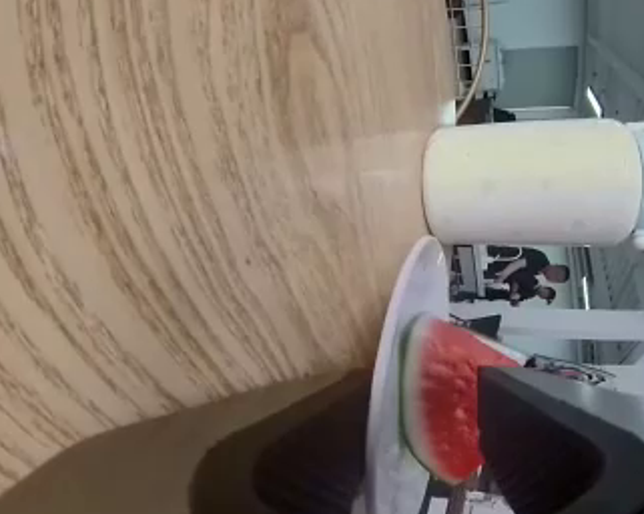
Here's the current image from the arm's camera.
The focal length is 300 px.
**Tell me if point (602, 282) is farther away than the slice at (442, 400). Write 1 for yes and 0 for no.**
1

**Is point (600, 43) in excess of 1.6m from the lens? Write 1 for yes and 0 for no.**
1

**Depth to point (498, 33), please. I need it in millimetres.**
4113mm

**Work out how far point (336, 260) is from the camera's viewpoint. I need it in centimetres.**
10.0cm

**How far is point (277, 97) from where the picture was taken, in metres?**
0.074m

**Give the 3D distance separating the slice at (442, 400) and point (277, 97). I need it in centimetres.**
11.4cm

